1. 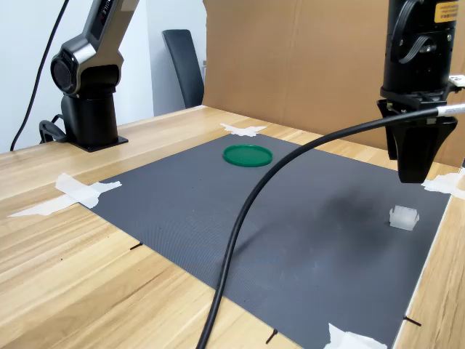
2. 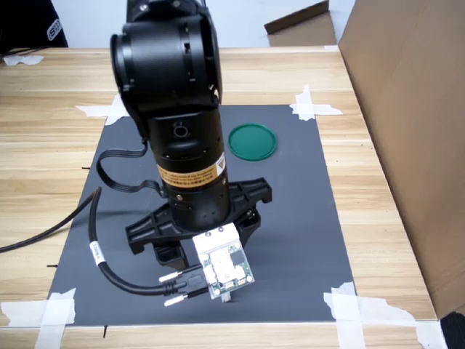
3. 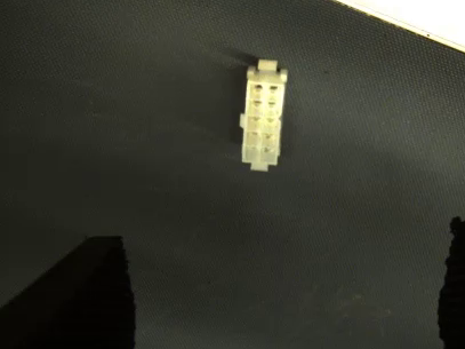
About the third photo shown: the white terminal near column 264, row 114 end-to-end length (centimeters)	3
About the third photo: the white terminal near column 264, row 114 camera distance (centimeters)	18
